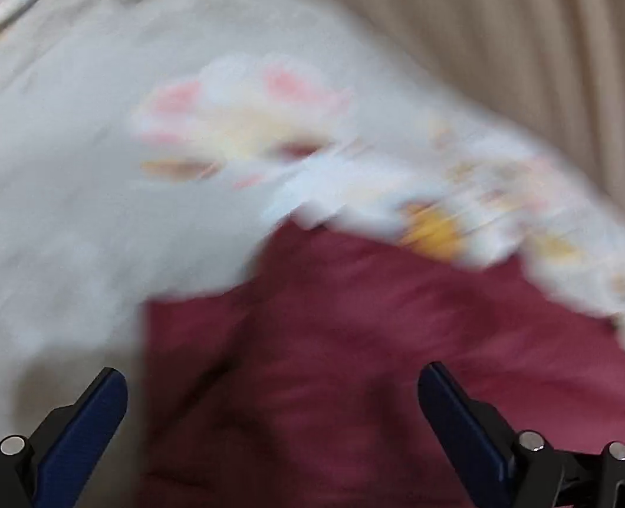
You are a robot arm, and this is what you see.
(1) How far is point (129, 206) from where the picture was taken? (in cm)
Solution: Approx. 19.5 centimetres.
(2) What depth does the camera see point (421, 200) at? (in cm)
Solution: Approx. 29.8 centimetres.
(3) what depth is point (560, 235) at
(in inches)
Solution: Approx. 13.2 inches.
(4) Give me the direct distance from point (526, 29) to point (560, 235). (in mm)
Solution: Approx. 251 millimetres.
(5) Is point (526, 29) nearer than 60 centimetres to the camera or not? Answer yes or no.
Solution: Yes.
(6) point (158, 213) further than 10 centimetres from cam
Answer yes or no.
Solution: Yes.
